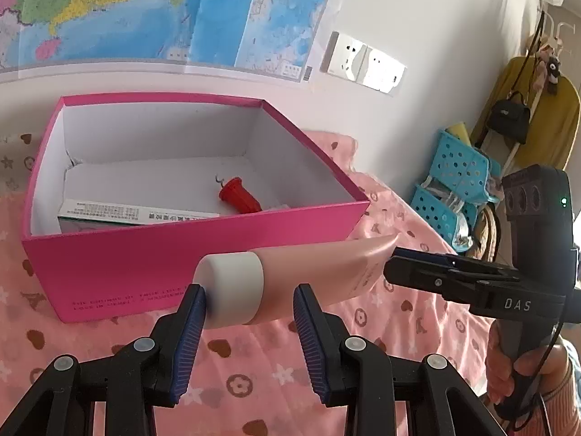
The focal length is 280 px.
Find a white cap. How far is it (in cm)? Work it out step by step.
Pixel: (230, 278)
Edge pixels: (205, 292), (263, 283)
Span in the image = sqrt((263 - 205)**2 + (292 - 283)**2) = 59 px
True span ~ 2.6 cm
Distance = focal length * true span / span in the image = 280 * 2.6 / 59 = 12.3 cm
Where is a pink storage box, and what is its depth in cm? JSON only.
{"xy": [140, 149], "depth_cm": 36.1}
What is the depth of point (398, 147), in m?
0.69
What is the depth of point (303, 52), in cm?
40.3
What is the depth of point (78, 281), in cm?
16.0
